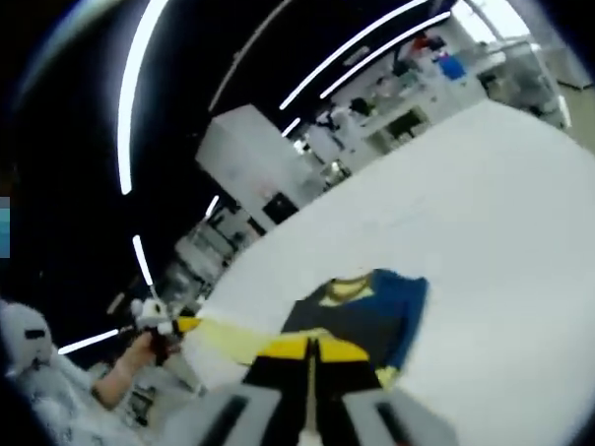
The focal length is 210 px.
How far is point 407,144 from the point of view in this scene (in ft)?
2.900

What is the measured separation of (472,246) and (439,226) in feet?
0.336

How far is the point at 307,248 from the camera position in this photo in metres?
0.814

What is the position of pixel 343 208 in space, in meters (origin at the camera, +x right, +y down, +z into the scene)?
(0.196, -0.064, 0.870)

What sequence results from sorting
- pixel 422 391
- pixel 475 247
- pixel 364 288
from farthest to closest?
pixel 364 288 → pixel 475 247 → pixel 422 391

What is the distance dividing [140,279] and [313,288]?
6.060 meters

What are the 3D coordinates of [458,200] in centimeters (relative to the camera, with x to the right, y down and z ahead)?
(34.7, -5.7, 34.7)

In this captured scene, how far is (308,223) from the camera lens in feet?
3.570

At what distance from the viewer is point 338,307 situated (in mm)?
389

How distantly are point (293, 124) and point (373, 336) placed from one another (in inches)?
258.18

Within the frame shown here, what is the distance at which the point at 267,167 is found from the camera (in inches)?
116.88

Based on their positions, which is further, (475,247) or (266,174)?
(266,174)

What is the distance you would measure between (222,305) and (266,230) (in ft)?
8.412

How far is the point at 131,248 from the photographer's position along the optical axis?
383.6cm

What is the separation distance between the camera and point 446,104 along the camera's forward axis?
1474 millimetres

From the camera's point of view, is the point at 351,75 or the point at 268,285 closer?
the point at 268,285

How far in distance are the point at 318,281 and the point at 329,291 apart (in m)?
0.101

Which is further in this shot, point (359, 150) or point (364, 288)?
point (359, 150)

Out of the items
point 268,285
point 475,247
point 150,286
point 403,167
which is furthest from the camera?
point 150,286

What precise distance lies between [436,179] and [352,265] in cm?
34.0

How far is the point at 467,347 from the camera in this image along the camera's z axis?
0.149m

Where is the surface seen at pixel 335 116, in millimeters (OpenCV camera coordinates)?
(786, -2325, 4009)

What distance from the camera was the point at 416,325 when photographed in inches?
9.11
